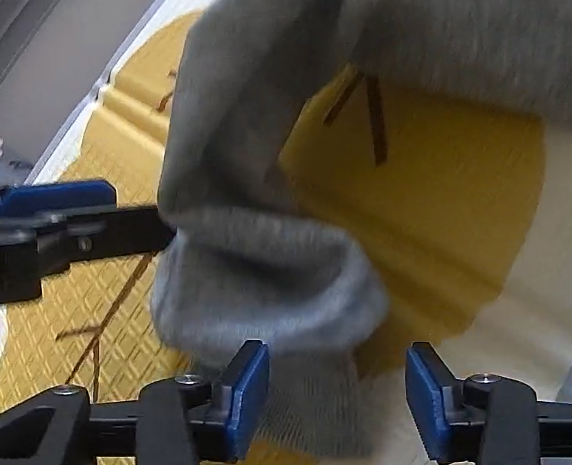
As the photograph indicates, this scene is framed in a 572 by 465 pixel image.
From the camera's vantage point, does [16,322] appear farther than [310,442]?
Yes

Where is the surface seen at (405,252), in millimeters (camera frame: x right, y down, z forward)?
(52, 9, 244)

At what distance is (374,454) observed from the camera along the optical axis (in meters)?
0.21

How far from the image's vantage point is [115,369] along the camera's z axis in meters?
0.32

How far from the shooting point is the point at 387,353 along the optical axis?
0.22 metres

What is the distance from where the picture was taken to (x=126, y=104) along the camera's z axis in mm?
442

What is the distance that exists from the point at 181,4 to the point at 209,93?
1.035 ft

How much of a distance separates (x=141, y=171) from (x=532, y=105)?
0.27 meters

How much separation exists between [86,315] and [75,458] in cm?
30.6

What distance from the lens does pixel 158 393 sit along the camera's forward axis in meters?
0.09

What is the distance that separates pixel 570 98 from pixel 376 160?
0.10 metres

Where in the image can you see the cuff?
[320,405]

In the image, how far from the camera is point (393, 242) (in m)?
0.25

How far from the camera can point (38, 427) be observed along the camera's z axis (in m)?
0.08

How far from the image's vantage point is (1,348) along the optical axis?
41.5cm

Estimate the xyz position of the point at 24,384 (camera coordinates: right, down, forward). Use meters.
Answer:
(-0.197, 0.111, 0.379)

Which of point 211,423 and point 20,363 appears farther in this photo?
point 20,363
